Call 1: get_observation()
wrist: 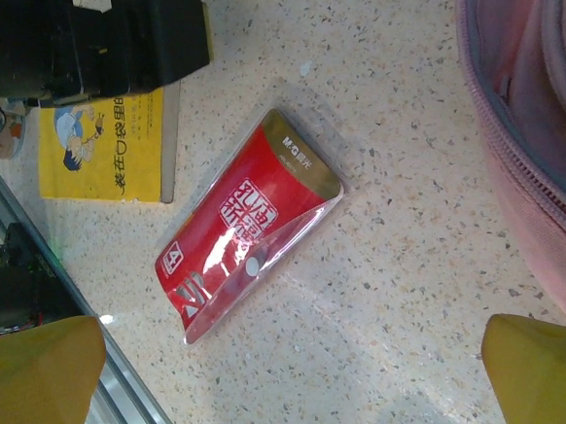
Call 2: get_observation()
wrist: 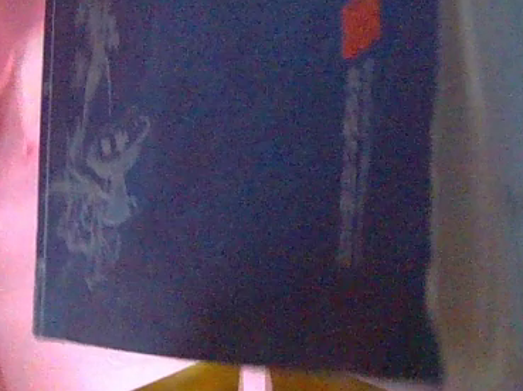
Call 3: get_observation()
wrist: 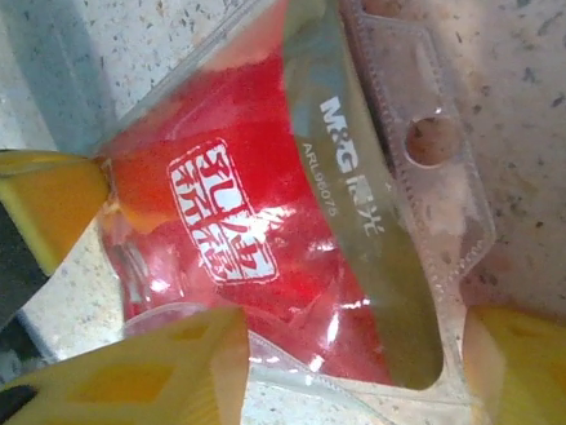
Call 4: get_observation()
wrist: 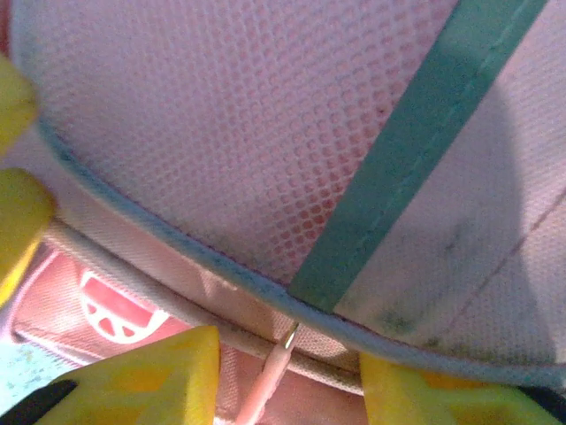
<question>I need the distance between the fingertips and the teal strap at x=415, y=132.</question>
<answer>Distance is 2.5in.</answer>
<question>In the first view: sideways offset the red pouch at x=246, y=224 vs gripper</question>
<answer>My estimate is 1.1in left.</answer>
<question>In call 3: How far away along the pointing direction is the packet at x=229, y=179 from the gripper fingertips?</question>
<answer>Close to 1.3in.</answer>
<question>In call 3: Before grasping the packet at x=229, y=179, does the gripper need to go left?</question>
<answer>yes</answer>
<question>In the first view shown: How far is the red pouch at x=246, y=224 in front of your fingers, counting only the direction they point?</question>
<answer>That'd be 5.8in.</answer>
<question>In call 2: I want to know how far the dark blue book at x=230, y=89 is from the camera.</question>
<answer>About 4.2in from the camera.</answer>
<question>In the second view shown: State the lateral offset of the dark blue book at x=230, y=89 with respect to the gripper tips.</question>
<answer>Just about 0.2in left.</answer>
